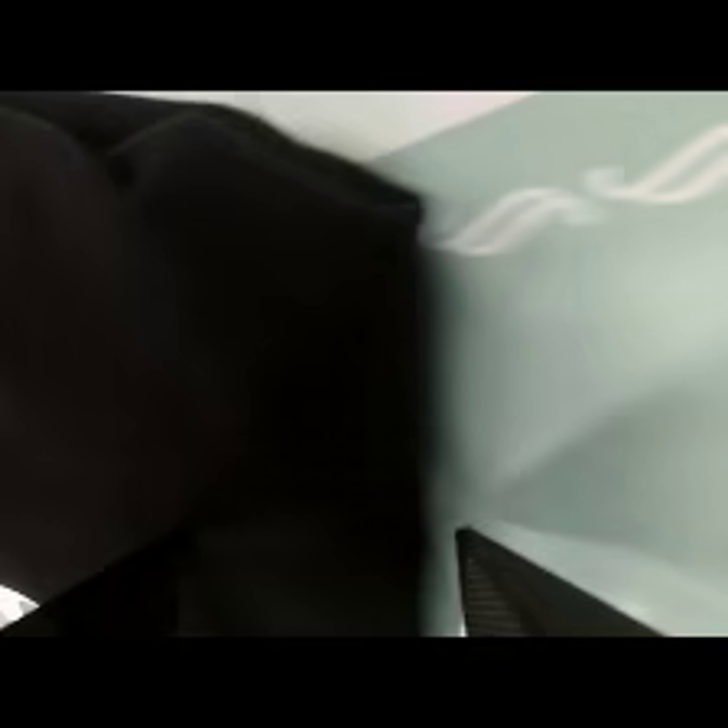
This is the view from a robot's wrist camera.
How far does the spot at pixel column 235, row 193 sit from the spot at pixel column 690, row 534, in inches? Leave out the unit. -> 4.3
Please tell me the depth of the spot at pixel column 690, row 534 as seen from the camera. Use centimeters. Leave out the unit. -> 13.7
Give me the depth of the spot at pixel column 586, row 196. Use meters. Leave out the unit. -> 0.127
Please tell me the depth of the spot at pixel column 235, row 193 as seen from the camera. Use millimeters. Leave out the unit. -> 151
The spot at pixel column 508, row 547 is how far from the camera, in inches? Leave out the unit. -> 6.4
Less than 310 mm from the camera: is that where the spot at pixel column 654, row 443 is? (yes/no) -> Yes.
